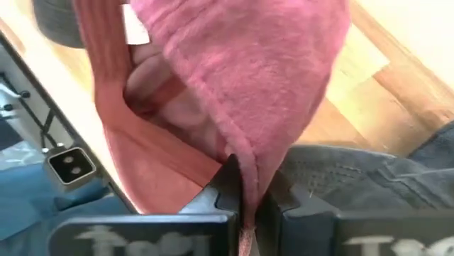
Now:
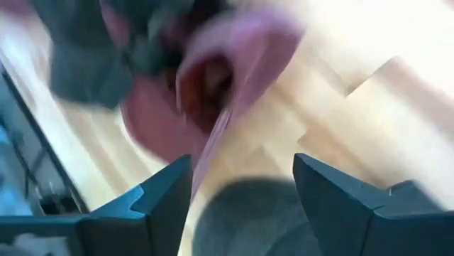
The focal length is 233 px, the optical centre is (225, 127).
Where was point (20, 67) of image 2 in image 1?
out of view
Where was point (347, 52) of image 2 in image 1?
out of view
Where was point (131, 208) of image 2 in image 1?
on the gripper
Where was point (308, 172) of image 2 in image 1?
on the gripper
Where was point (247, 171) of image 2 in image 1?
hidden
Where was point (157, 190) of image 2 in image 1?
on the gripper
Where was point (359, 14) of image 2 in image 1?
out of view
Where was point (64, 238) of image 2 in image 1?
on the gripper
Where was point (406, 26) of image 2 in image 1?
out of view
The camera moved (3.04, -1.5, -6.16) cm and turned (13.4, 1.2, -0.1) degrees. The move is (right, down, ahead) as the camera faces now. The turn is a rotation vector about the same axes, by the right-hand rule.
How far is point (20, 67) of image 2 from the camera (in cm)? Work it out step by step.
In image 1: out of view, so can't triangulate
Estimated depth ≈ 42.7 cm
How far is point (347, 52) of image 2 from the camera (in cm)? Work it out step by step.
In image 1: out of view, so can't triangulate
Estimated depth ≈ 20.1 cm
